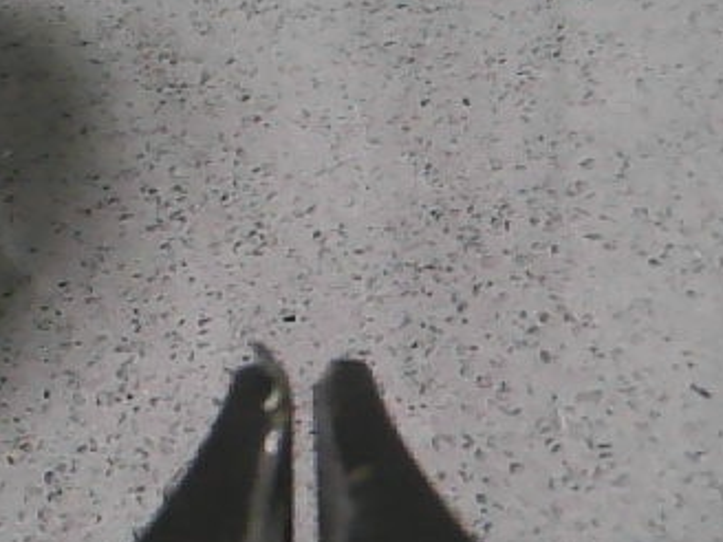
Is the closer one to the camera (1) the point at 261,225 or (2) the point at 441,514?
(2) the point at 441,514

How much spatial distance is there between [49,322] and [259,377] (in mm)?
164

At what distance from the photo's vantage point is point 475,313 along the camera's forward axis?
0.25 meters

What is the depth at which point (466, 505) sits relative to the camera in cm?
22.0

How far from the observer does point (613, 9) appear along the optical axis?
1.041 ft

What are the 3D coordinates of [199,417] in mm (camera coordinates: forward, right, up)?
(238, -35, -32)

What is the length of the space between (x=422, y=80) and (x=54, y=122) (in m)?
0.11

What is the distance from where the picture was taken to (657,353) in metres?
0.24

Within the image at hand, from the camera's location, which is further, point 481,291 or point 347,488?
point 481,291

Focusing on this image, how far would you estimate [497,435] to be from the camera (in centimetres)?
22.9

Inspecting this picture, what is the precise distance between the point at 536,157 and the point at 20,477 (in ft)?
0.48

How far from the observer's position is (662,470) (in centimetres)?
22.1

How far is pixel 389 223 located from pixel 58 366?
8.7cm

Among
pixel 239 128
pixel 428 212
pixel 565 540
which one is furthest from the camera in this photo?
pixel 239 128

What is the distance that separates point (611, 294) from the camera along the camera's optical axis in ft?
0.82

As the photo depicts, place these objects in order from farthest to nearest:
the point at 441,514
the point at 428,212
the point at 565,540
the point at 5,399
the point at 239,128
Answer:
the point at 239,128, the point at 428,212, the point at 5,399, the point at 565,540, the point at 441,514

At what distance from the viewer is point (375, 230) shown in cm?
26.9

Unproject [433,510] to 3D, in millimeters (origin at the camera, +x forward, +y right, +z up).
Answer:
(87, 5, -18)

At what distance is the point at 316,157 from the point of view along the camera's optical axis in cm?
28.9

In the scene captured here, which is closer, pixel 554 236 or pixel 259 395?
pixel 259 395

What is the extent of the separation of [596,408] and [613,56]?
0.12 m

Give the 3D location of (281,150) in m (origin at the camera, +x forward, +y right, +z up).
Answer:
(0.292, -0.022, 0.033)

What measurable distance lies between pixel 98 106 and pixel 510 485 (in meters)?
0.17
